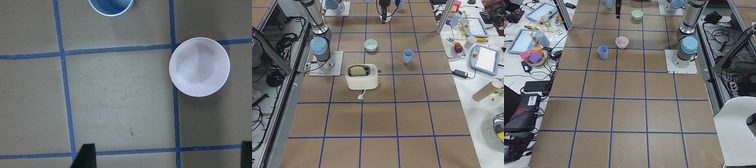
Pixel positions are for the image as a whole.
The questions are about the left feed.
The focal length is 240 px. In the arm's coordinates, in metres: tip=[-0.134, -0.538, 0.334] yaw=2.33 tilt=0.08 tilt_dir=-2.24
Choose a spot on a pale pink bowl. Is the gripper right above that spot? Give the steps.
Pale pink bowl: pixel (199, 66)
Spot straight below the gripper: (157, 84)
Offset right in the picture ≈ 0.085 m
Offset up in the picture ≈ 0.036 m
Picture right, in the arm's axes = (cos(yaw), sin(yaw)) = (cos(2.33), sin(2.33)) = (-0.688, 0.725)
Picture up, in the arm's axes = (-sin(yaw), cos(yaw)) = (-0.725, -0.688)
Move = offset right × picture right + offset up × picture up = 0.085 × (-0.688, 0.725) + 0.036 × (-0.725, -0.688) = (-0.085, 0.037) m
New position = tip + move = (-0.134, -0.538) + (-0.085, 0.037) = (-0.219, -0.501) m
Distance to move = √((-0.085)² + 0.037²) = 0.093 m
Lined up (within 0.02 m)? 0.093 ≥ 0.02, so no
